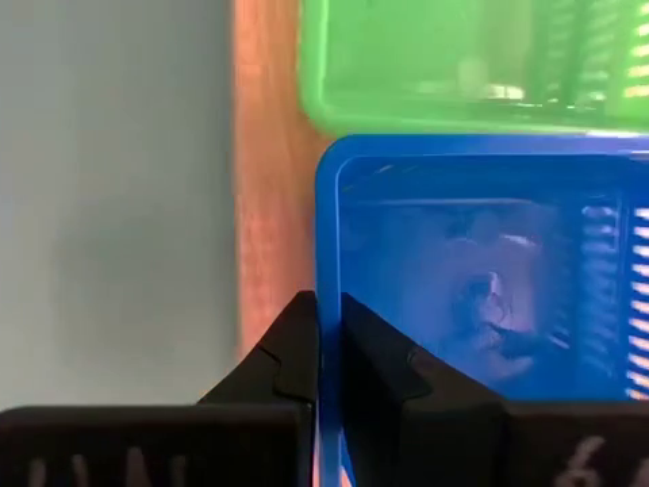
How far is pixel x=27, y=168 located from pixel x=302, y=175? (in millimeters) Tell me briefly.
100 mm or so.
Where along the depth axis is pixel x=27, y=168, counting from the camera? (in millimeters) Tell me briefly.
Around 150 mm.
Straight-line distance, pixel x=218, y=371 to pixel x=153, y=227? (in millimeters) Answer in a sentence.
That's roughly 64 mm.
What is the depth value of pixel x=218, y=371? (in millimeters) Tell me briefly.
Estimated at 179 mm.
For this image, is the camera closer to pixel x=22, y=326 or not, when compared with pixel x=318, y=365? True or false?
False.
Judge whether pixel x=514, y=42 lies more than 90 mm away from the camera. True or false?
True.
